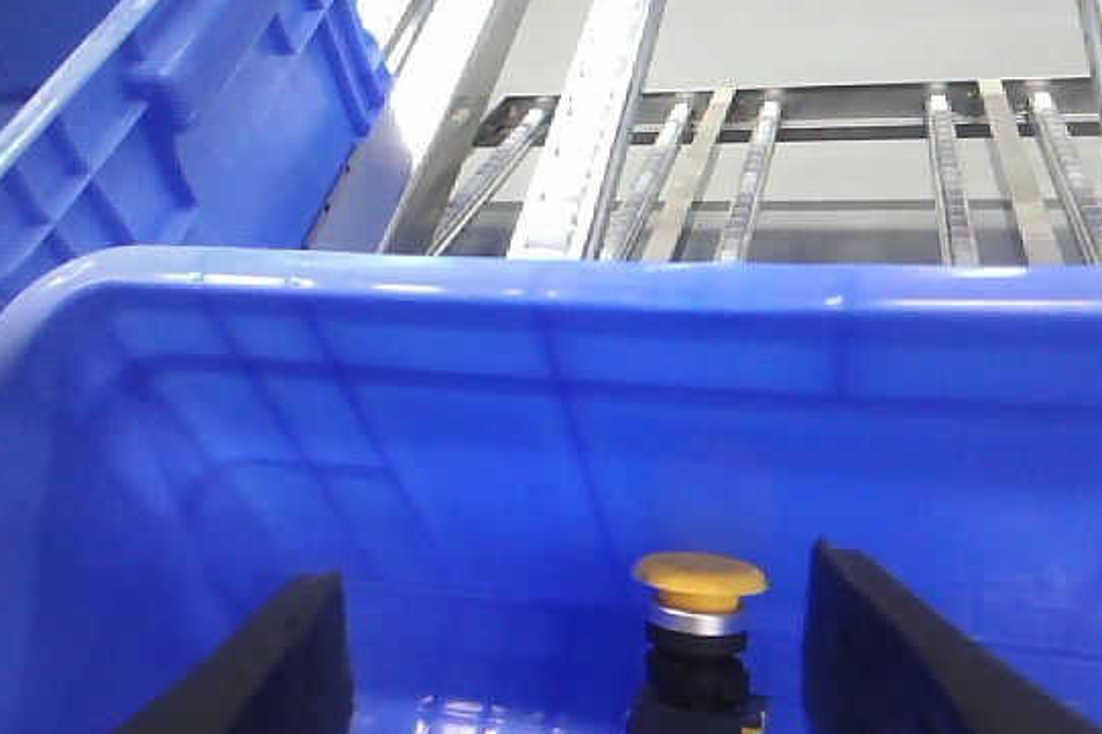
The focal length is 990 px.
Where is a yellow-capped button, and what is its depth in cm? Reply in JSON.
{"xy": [690, 580], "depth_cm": 26.7}
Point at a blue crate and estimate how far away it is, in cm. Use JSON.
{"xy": [184, 427], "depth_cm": 29.0}
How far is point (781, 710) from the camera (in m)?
0.299
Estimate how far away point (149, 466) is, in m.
0.285
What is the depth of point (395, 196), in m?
0.504
